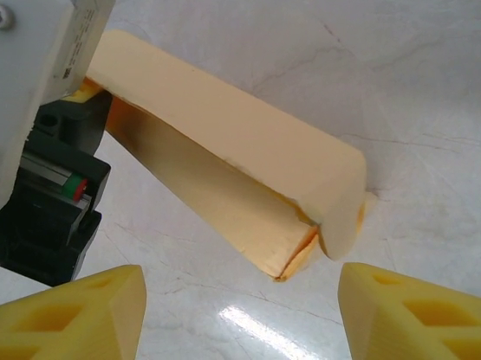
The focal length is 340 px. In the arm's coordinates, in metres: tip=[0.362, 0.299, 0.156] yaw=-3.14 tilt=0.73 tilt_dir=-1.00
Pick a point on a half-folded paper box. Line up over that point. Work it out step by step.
Half-folded paper box: pixel (222, 152)
Where the gripper would land: (287, 259)
Error right in the picture ≈ -0.019 m
Error up in the picture ≈ 0.040 m
Picture right, in the arm's axes = (cos(yaw), sin(yaw)) = (cos(-3.14), sin(-3.14)) = (-1.000, -0.002)
Picture up, in the arm's axes = (-sin(yaw), cos(yaw)) = (0.002, -1.000)
Move = error right × picture right + error up × picture up = -0.019 × (-1.000, -0.002) + 0.040 × (0.002, -1.000) = (0.019, -0.040) m
Goal = tip + move = (0.362, 0.299) + (0.019, -0.040) = (0.381, 0.259) m
Length of the move = √(0.019² + (-0.040)²) = 0.044 m
Lined up before the move (within 0.02 m)? 0.044 ≥ 0.02, so no
